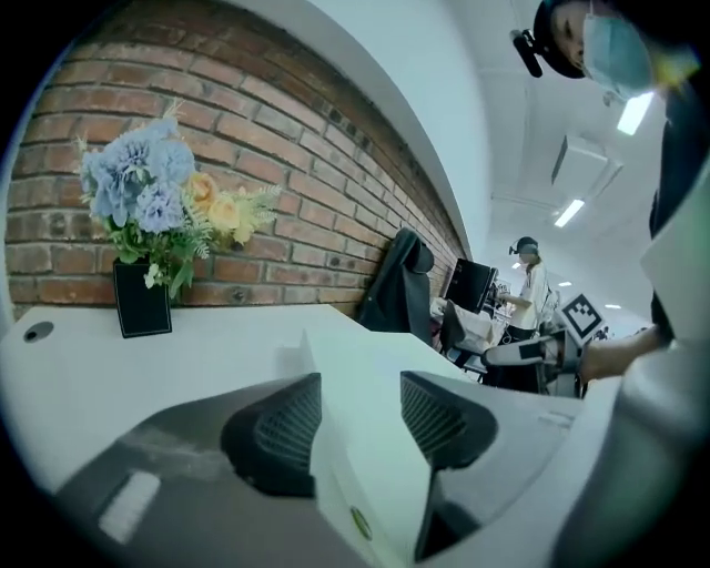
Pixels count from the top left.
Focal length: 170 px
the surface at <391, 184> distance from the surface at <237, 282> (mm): 615
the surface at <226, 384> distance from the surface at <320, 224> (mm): 408
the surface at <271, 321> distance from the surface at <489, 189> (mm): 2999
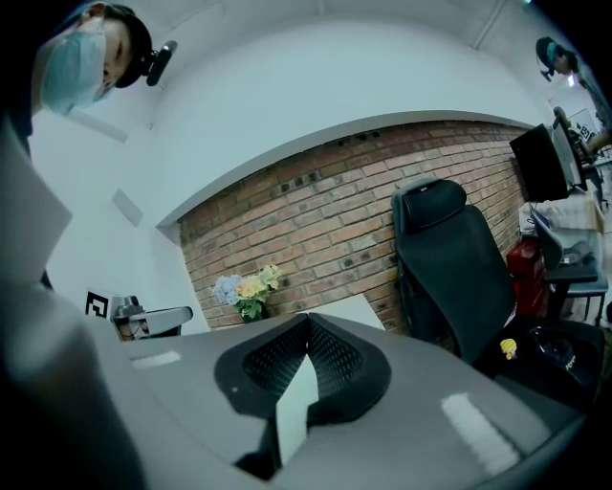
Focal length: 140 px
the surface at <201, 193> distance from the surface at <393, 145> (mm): 915
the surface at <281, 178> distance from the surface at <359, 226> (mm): 402
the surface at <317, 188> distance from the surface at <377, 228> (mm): 303
